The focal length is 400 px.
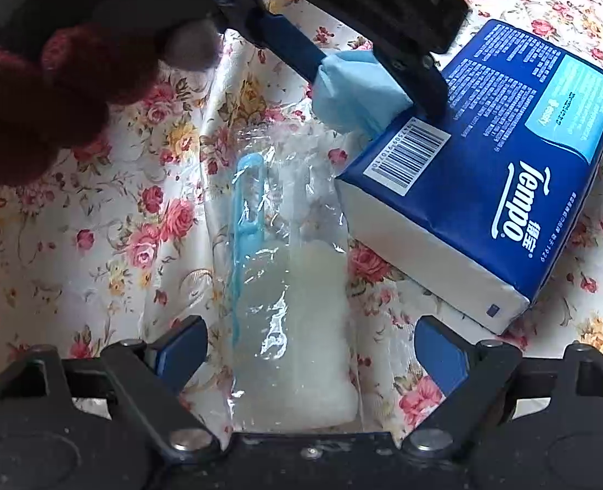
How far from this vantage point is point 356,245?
20.7 cm

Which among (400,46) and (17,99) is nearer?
(17,99)

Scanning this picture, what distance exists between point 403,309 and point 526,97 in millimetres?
118

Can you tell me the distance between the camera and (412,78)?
13.3cm

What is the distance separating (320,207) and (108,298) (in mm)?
133

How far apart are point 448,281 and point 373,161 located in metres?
0.06

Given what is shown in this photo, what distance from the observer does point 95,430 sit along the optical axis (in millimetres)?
55

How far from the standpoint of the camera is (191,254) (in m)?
0.22

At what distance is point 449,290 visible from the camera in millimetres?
172

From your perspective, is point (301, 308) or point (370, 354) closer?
point (301, 308)

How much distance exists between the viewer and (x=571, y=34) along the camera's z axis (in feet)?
0.84

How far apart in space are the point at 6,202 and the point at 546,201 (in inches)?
10.60

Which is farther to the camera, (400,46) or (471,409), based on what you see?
(400,46)

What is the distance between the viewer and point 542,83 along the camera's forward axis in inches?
6.50

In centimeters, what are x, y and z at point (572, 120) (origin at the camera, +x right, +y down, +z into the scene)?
(12.5, -5.6, 15.3)

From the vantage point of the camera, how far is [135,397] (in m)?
0.07

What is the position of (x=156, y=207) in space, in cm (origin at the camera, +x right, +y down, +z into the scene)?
(-8.9, -2.2, 23.9)

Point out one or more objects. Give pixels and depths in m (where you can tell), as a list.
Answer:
- clear plastic bag [292, 289]
- maroon glove [29, 91]: 0.083 m
- tissue pack [495, 168]: 0.150 m
- mask [358, 97]: 0.177 m
